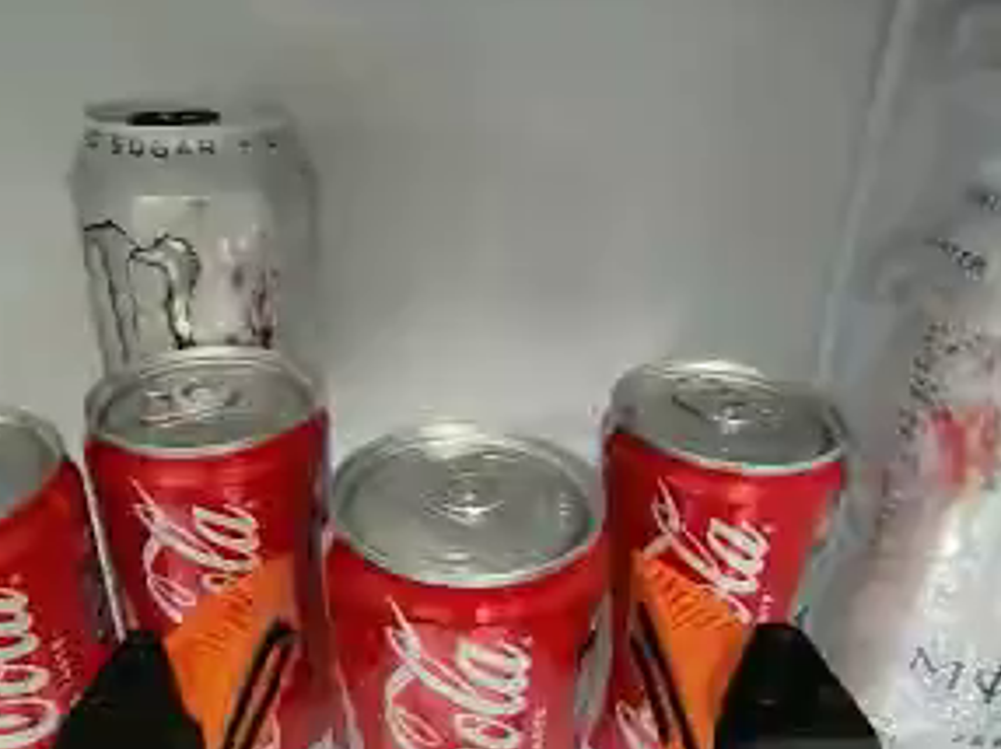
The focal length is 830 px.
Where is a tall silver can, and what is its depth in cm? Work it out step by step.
Pixel: (190, 194)
Edges: (82, 236), (313, 236)
Size in pixels = 313 - 82 = 231 px
True size ≈ 6.1 cm
Distance from the camera = focal length · true size / size in pixels = 830 · 6.1 / 231 = 21.9 cm
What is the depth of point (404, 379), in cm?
35.3
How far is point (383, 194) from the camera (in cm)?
32.1
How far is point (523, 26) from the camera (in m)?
0.30
